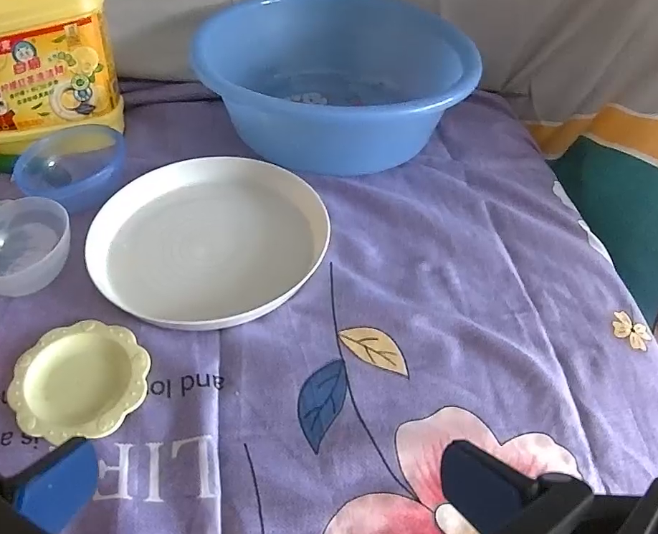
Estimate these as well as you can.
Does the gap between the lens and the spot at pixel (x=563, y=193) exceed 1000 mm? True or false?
false
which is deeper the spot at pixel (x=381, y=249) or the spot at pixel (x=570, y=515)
the spot at pixel (x=381, y=249)
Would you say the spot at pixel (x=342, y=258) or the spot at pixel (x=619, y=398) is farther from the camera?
the spot at pixel (x=342, y=258)
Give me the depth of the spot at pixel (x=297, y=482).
about 277 mm
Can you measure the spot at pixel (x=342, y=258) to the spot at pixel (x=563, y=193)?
about 258 mm
